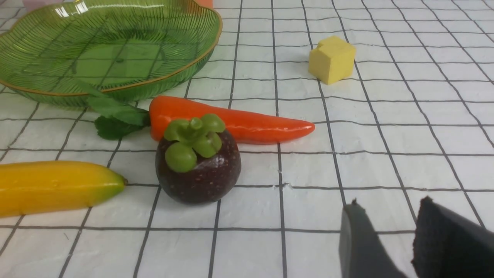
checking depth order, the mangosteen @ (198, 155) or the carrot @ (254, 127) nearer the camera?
Between the mangosteen @ (198, 155) and the carrot @ (254, 127), the lens is nearest to the mangosteen.
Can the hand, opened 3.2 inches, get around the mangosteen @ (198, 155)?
Yes
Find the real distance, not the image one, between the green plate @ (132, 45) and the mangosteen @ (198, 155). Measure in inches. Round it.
A string stretched from the green plate @ (132, 45) to the mangosteen @ (198, 155) would measure 11 inches.
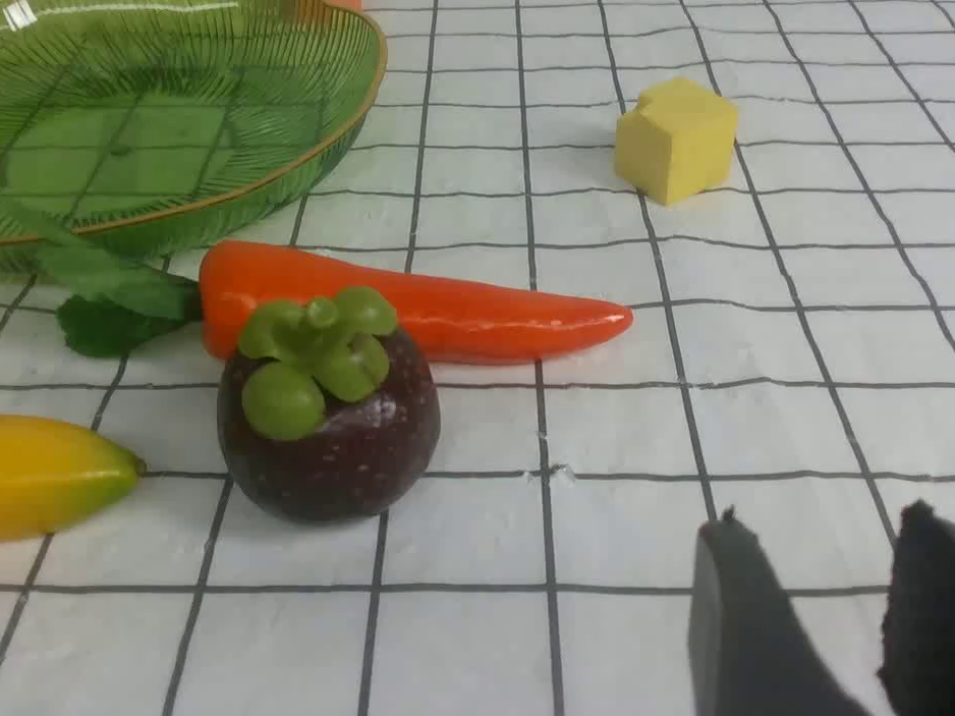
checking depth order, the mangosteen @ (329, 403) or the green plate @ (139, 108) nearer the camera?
Between the mangosteen @ (329, 403) and the green plate @ (139, 108), the lens is nearest to the mangosteen.
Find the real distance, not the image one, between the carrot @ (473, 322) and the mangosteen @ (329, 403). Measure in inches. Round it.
A string stretched from the carrot @ (473, 322) to the mangosteen @ (329, 403) would measure 3 inches.
